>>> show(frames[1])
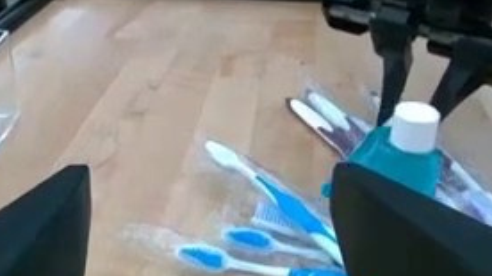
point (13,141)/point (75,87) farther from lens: Point (75,87).
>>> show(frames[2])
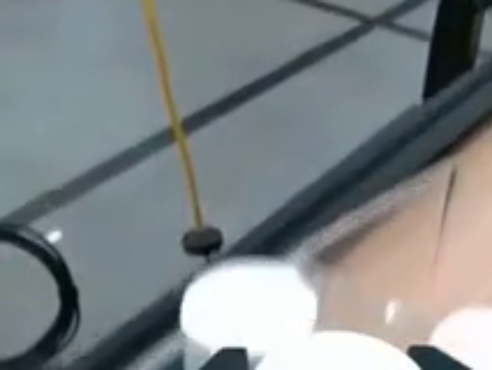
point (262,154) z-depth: 193.9 cm.
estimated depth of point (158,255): 160.4 cm.
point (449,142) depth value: 33.4 cm.
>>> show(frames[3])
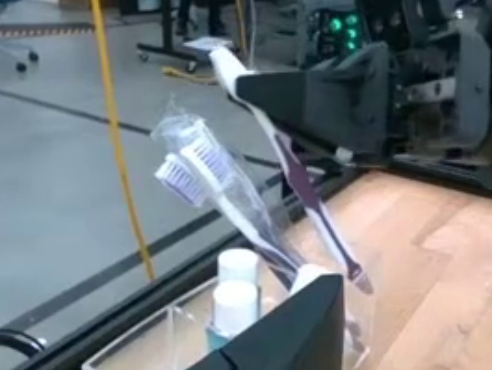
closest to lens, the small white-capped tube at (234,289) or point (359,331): The small white-capped tube at (234,289).
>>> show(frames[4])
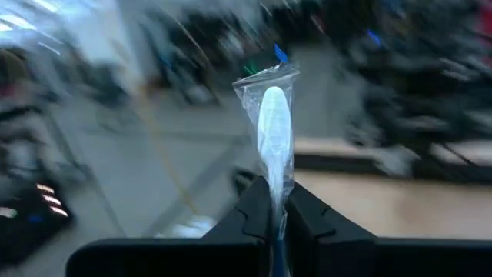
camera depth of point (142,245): 3.5 cm.
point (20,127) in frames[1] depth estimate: 46.7 cm.
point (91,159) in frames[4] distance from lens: 314.7 cm.
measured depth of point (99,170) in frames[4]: 279.1 cm.
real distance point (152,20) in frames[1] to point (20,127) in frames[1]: 26.1 cm.
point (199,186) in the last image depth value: 215.7 cm.
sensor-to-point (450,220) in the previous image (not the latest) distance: 60.4 cm.
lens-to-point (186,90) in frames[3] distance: 402.1 cm.
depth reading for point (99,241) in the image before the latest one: 228.3 cm.
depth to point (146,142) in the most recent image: 329.9 cm.
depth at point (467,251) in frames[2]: 28.5 cm.
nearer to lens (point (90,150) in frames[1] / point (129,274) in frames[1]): Point (129,274) in frames[1].
